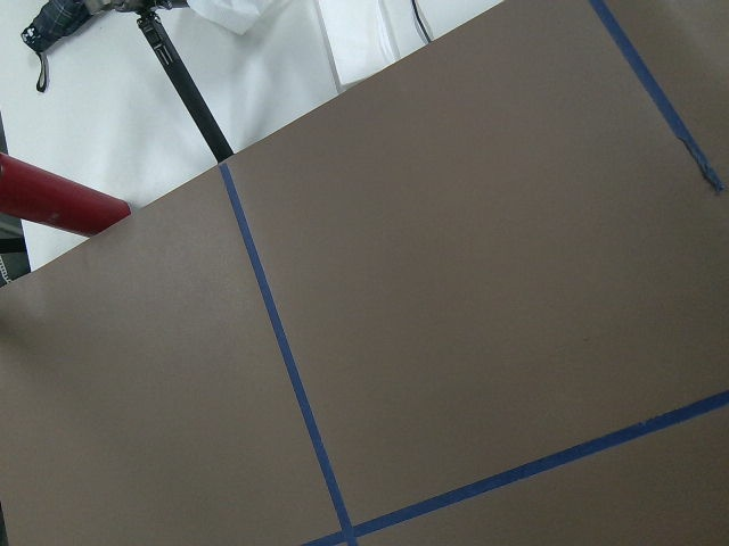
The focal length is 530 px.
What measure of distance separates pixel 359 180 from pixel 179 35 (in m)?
0.429

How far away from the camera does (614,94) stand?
462 mm

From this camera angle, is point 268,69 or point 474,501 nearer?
point 474,501

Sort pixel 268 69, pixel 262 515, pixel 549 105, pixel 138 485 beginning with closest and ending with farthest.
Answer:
pixel 549 105, pixel 262 515, pixel 138 485, pixel 268 69

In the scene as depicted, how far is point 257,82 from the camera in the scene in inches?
27.65

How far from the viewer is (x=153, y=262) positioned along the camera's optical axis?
0.591m

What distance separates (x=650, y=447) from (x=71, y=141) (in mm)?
836

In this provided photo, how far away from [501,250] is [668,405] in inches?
7.09

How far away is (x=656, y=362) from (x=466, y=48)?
0.331 meters

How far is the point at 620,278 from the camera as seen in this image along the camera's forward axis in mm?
440

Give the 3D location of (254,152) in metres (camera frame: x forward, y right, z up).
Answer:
(0.570, -0.119, 0.133)

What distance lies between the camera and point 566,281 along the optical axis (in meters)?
0.453

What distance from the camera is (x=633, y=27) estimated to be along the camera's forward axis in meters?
0.465

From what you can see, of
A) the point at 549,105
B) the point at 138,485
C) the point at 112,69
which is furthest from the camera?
the point at 112,69

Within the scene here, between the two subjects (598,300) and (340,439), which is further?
(340,439)

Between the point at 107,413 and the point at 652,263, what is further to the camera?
the point at 107,413

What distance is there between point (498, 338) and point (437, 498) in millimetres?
149

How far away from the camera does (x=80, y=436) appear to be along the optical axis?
1.934ft

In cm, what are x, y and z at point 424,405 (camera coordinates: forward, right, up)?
(47.6, 5.3, -11.6)

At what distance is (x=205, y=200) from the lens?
0.581 m

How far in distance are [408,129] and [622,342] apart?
27.3 centimetres

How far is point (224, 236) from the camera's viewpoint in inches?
22.33

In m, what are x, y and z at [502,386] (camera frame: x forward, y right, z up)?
(0.457, 0.119, -0.095)
